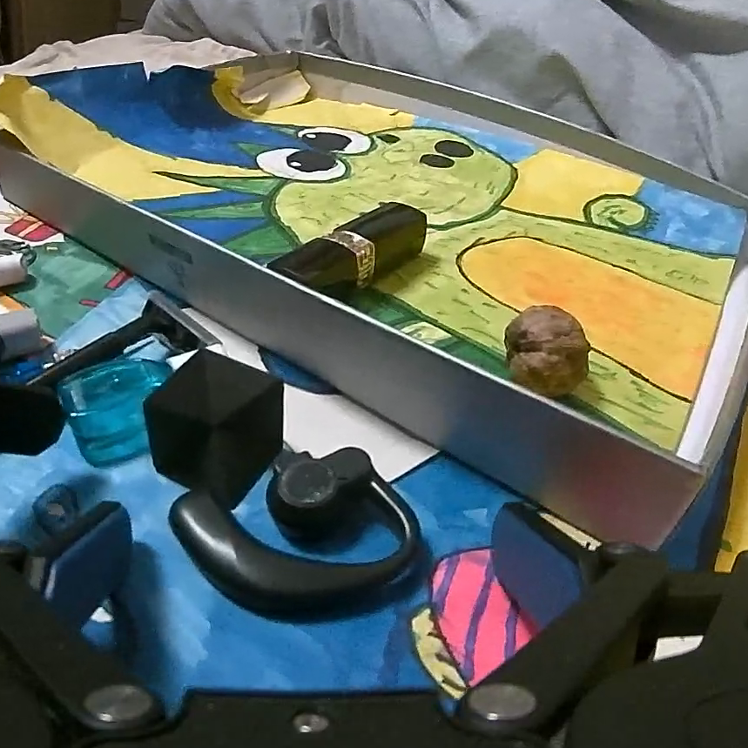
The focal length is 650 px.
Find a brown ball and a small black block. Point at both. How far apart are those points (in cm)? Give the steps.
Brown ball: pixel (544, 342), depth ≈ 19.0 cm
Small black block: pixel (215, 417), depth ≈ 16.6 cm
Gap in the image plane ≈ 9.7 cm
Depth gap = 19.0 - 16.6 = 2.4 cm
Straight-line distance = √(gap in the image plane² + depth gap²) = √(9.7² + 2.4²) = 10.0 cm
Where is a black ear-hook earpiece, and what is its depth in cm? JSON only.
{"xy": [312, 495], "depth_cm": 15.6}
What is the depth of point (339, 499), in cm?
15.7
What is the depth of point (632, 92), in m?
0.325
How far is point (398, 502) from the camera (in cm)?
15.8
